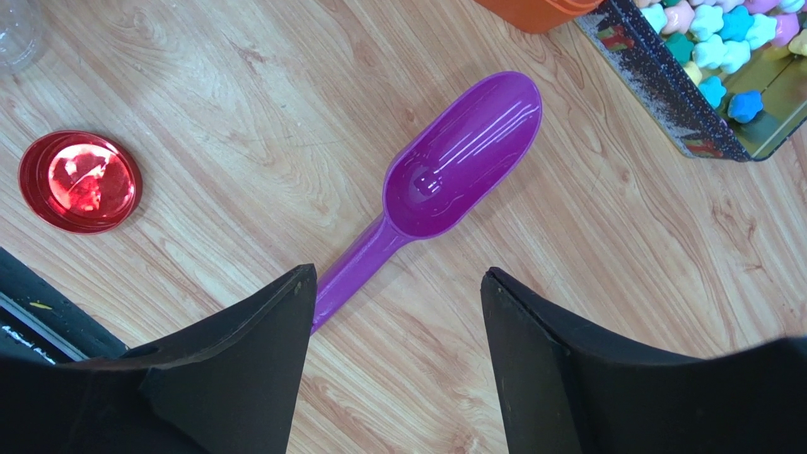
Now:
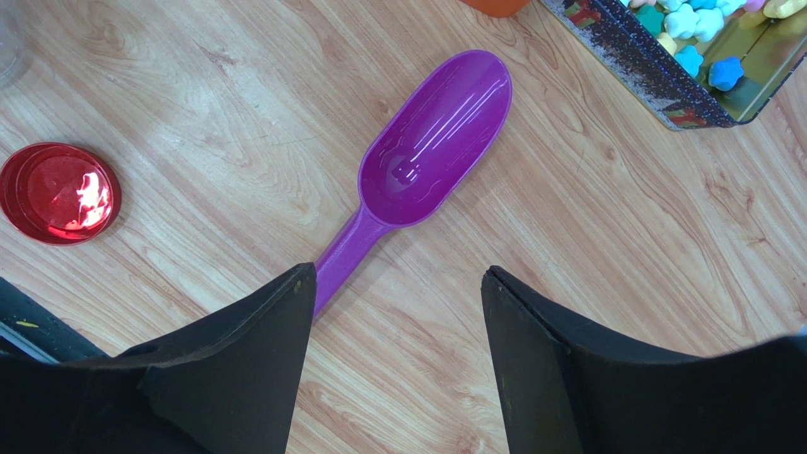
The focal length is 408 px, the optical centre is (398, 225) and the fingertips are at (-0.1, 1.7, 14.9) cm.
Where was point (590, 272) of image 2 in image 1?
[593, 288]
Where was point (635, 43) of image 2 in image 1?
[665, 74]
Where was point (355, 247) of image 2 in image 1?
[374, 255]
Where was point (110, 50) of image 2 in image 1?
[138, 39]
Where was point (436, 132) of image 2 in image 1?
[463, 148]
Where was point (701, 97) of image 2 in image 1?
[722, 132]
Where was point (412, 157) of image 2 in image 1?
[436, 169]
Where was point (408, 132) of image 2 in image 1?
[435, 145]
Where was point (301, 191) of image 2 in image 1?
[322, 193]
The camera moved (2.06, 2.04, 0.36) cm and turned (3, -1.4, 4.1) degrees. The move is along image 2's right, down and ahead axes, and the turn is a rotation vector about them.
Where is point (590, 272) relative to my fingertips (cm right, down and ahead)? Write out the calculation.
Match in image 1: (593, 288)
Lens distortion: small
With the camera's turn undone = (593, 288) rotated by (-3, 1.4, -4.1) degrees = (612, 296)
Parallax in y = 296 - 272 = 24 px
Pixels from centre = 296 - 225 = 71 px
Depth = (focal length * move down - pixels from centre * move ahead) / parallax = (408 * 2.04 - 71 * 0.36) / 24 = (832.32 - 25.56) / 24 = 806.76 / 24 = 33.6 cm
Right of the camera = (x - centre x) * depth / focal length = (590 - 398) * 33.6 / 408 = 15.8 cm
Down from the camera = (y - centre y) * depth / focal length = (272 - 225) * 33.6 / 408 = 3.9 cm
Offset = (right, down, depth) - fingertips = (15.8, 3.9, 33.6) - (-0.1, 1.7, 14.9) = (15.9, 2.2, 18.7) cm
Between the fingers? no
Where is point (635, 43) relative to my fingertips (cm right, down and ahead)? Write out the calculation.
Match in image 1: (665, 74)
Lens distortion: small
With the camera's turn undone = (665, 74) rotated by (-3, 1.4, -4.1) degrees = (663, 77)
Parallax in y = 77 - 43 = 34 px
Pixels from centre = 77 - 225 = -148 px
Depth = (focal length * move down - pixels from centre * move ahead) / parallax = (408 * 2.04 - (-148) * 0.36) / 34 = (832.32 - (-53.28)) / 34 = 885.6 / 34 = 26.0 cm
Right of the camera ≈ 15.3 cm
Down from the camera ≈ -11.7 cm
Offset = (right, down, depth) - fingertips = (15.3, -11.7, 26.0) - (-0.1, 1.7, 14.9) = (15.4, -13.4, 11.1) cm
Between the fingers? no
